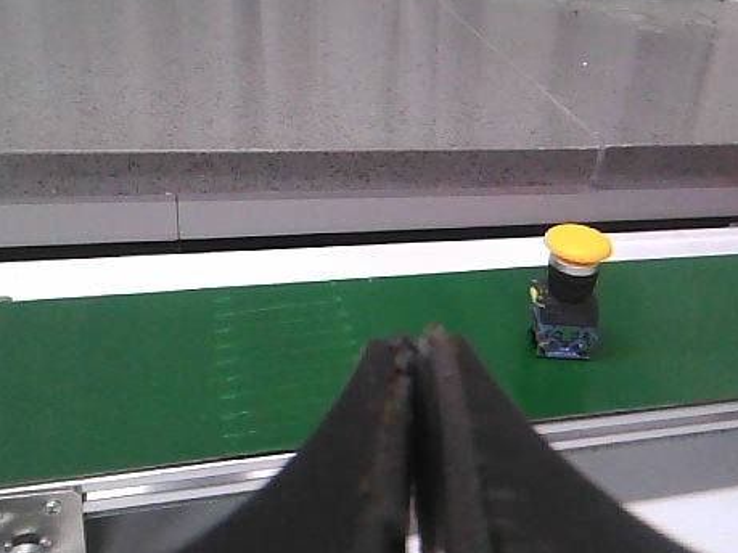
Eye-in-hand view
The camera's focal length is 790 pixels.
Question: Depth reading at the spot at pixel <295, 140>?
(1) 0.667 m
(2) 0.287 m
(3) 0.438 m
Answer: (1)

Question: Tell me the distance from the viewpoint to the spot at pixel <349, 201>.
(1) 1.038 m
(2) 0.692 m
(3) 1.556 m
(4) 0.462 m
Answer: (2)

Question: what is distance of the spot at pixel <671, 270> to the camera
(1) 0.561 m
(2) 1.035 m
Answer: (1)

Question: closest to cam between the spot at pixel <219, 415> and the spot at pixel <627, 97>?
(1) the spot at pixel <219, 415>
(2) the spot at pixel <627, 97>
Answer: (1)

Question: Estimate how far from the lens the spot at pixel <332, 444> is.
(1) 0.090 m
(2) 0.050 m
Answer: (1)

